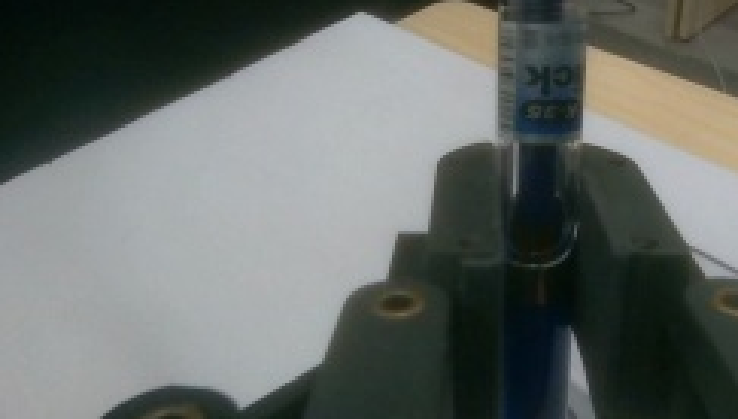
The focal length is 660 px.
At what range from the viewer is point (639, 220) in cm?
7.6

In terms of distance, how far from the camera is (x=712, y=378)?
0.190ft

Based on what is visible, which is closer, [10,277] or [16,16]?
[10,277]

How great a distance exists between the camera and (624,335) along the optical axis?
0.235ft

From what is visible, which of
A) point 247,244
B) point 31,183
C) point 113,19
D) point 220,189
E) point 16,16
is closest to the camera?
point 247,244

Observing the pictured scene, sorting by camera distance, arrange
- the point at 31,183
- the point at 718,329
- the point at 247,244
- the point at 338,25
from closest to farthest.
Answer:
the point at 718,329 < the point at 247,244 < the point at 31,183 < the point at 338,25

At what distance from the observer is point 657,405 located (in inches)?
2.83

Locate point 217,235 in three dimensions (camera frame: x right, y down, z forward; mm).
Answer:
(-77, 13, 359)

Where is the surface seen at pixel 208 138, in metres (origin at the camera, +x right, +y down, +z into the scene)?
(-0.098, -0.045, 0.426)

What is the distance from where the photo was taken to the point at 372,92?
1.439 ft

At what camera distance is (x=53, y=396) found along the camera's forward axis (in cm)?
30.1

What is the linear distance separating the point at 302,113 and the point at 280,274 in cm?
13.8

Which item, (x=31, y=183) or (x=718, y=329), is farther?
(x=31, y=183)

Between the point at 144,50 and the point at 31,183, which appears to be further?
the point at 144,50

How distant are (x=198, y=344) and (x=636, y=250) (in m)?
0.264

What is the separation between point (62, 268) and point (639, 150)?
0.310 m

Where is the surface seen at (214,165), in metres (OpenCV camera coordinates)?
(-0.089, -0.027, 0.406)

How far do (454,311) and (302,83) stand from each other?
0.403 meters

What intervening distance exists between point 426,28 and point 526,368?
480mm

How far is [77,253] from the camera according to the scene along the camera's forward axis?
0.366 metres

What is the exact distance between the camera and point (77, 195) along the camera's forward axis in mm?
403

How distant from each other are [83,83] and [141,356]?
66.7cm

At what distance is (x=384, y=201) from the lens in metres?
0.357
